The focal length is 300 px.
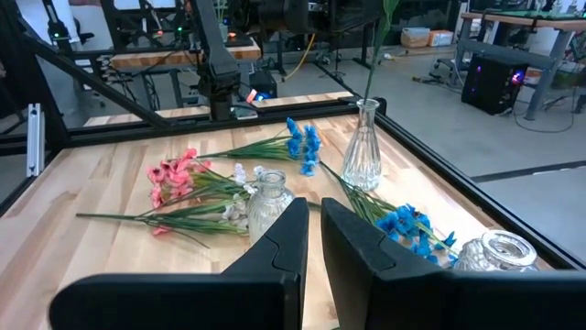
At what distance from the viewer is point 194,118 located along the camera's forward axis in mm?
641

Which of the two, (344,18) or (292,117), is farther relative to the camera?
(292,117)

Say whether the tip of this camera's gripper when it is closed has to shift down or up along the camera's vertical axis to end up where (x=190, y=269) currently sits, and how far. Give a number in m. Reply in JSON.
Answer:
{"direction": "down", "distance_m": 0.107}

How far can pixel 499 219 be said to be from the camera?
15.81 inches

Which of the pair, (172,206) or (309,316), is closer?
(309,316)

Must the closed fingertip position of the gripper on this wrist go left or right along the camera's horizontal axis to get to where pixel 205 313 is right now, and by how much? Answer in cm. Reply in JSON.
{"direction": "left", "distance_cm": 2.0}

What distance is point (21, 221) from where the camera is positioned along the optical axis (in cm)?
41.6

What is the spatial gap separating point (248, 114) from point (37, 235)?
1.323ft

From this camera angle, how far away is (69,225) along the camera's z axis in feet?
1.332

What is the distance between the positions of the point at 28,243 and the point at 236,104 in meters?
0.405

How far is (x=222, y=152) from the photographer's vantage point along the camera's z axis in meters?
0.535

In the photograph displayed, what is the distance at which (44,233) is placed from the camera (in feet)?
1.296

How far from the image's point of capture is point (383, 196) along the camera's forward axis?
45.3 centimetres

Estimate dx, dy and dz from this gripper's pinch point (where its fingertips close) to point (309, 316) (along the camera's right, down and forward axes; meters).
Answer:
(0.010, 0.137, 0.188)

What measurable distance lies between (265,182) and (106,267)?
0.741 ft

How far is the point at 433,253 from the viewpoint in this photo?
34.9 centimetres

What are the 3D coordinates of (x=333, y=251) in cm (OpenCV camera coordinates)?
(1.2, 2.5, 8.4)

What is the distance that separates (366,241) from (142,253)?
0.371 m

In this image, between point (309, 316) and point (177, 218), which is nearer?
point (309, 316)

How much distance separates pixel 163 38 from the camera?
94.4 centimetres

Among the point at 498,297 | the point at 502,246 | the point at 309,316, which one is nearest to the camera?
the point at 498,297

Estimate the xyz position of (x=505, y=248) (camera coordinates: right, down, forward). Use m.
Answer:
(0.158, 0.063, 0.213)

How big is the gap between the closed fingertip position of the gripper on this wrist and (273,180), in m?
0.195

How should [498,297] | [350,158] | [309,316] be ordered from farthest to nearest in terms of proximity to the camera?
[350,158] > [309,316] > [498,297]

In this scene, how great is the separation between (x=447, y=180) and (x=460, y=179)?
0.020 metres

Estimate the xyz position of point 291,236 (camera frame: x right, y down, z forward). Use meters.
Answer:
(0.000, 0.018, 0.073)

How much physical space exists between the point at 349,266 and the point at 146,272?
33.9 cm
